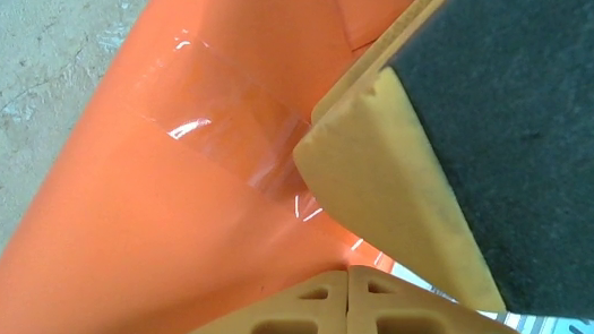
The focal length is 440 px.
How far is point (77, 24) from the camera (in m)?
0.213
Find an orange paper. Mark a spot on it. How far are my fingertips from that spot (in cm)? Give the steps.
Where the fingertips would meet: at (346, 287), depth ≈ 9.4 cm
Orange paper: at (172, 214), depth ≈ 8.2 cm
Forward = object depth − fingertip depth = 8.2 − 9.4 = -1.2 cm
Right of the fingertips ≈ -3.2 cm
Down from the fingertips ≈ -1.8 cm
Distance = √(forward² + right² + down²) = √((-1.2)² + (-3.2)² + (-1.8)²) = 3.9 cm
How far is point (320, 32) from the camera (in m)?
0.094
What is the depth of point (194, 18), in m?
0.087
